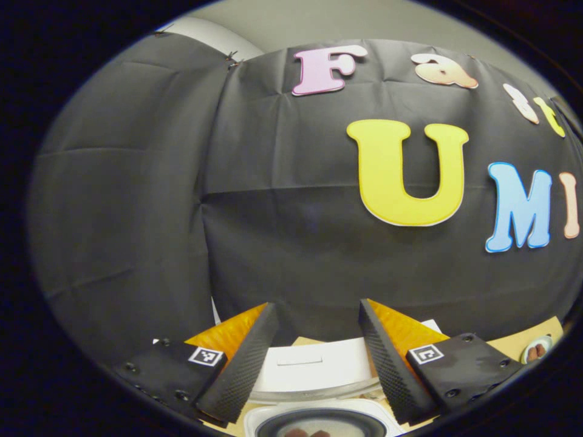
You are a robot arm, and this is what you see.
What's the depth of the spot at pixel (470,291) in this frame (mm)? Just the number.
358
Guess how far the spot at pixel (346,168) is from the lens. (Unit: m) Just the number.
0.513
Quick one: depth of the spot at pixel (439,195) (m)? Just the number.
0.398
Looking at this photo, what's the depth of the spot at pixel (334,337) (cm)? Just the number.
54.1
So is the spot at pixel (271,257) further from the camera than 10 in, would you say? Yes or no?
yes
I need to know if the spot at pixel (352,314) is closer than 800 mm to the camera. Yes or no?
yes
